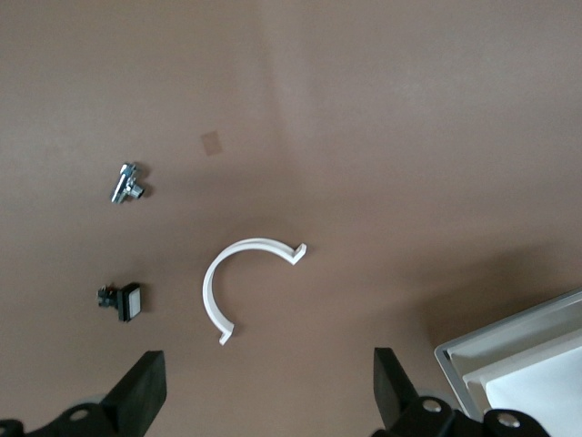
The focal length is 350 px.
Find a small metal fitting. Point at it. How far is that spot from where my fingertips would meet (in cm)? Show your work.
Where the fingertips would meet: pixel (271, 355), depth ≈ 16.4 cm
Small metal fitting: pixel (127, 182), depth ≈ 48.4 cm
Ahead = object depth - fingertip depth = 48.4 - 16.4 = 32.0 cm
Right of the fingertips ≈ -21.9 cm
Down from the fingertips ≈ -11.7 cm
Distance = sqrt(ahead^2 + right^2 + down^2) = sqrt(32.0^2 + (-21.9)^2 + (-11.7)^2) = 40.5 cm
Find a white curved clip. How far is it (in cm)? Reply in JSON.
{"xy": [218, 262], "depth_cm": 50.7}
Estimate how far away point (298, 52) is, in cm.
44.4
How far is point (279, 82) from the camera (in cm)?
45.4
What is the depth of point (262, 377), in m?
0.57
